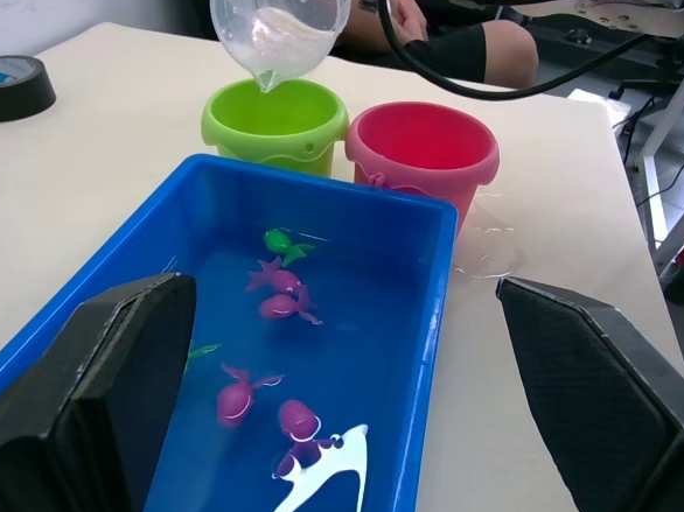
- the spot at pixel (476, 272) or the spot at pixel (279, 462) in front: The spot at pixel (279, 462)
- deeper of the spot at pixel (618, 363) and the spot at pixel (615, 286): The spot at pixel (615, 286)
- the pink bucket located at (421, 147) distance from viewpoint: 16.1 inches
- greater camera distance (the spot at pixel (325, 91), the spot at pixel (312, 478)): The spot at pixel (325, 91)
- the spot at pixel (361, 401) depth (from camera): 10.3 inches
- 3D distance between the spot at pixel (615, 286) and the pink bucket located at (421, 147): 7.9 inches
